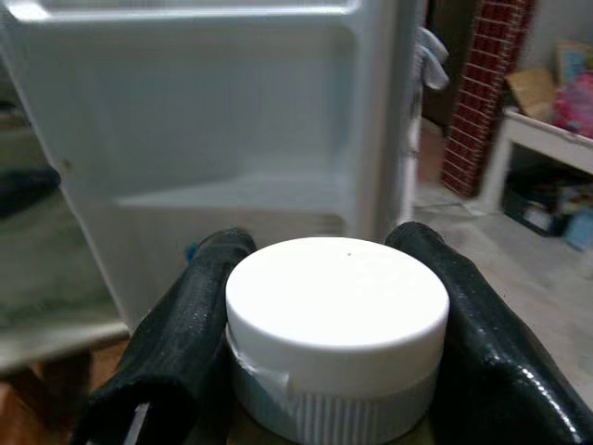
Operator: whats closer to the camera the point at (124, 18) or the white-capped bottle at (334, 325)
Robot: white-capped bottle at (334, 325)
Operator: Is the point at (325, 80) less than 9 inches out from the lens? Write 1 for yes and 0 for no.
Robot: 0
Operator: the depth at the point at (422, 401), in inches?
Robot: 2.4
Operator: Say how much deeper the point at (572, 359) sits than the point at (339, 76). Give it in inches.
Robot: 20.7
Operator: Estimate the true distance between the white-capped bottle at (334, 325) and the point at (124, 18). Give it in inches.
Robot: 15.2
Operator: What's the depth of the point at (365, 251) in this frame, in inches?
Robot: 3.0
